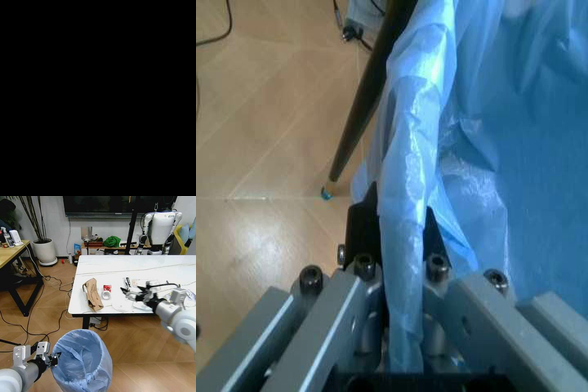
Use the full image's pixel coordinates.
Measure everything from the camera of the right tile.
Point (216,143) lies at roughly 0.723 m from the camera.
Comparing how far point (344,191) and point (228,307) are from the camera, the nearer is point (228,307).
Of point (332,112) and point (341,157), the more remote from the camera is point (332,112).
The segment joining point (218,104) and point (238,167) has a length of 0.160 m.
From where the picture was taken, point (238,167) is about 0.732 m away.
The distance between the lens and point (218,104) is 0.744 m.
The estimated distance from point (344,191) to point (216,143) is 0.390 m.
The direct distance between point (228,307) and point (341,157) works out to 0.428 m.
